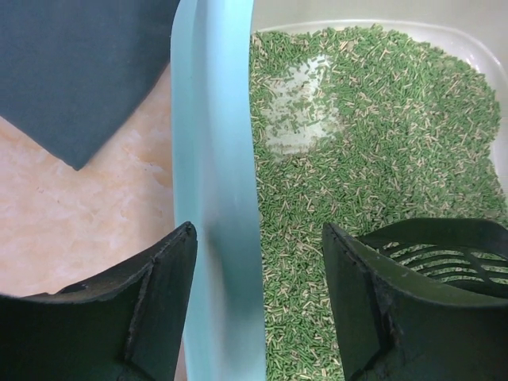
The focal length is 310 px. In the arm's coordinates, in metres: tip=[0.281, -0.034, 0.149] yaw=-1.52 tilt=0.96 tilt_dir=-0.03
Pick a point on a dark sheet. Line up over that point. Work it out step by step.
Dark sheet: at (71, 71)
Where the gripper would land: (259, 230)
Offset right in the image ~ -0.140 m
Offset up in the image ~ 0.121 m
Image right, in the arm's axes = (cos(yaw), sin(yaw)) = (cos(-1.52), sin(-1.52)) = (0.051, -0.999)
Image up, in the arm's axes = (-sin(yaw), cos(yaw)) = (0.999, 0.051)
Move = offset right * image right + offset up * image up = -0.140 * (0.051, -0.999) + 0.121 * (0.999, 0.051) = (0.114, 0.146) m
New position = tip + move = (0.281, -0.034) + (0.114, 0.146) = (0.395, 0.112) m
Length of the move = sqrt(0.114**2 + 0.146**2) = 0.185 m
Lined up before moving (within 0.02 m)? 0.185 >= 0.02, so no
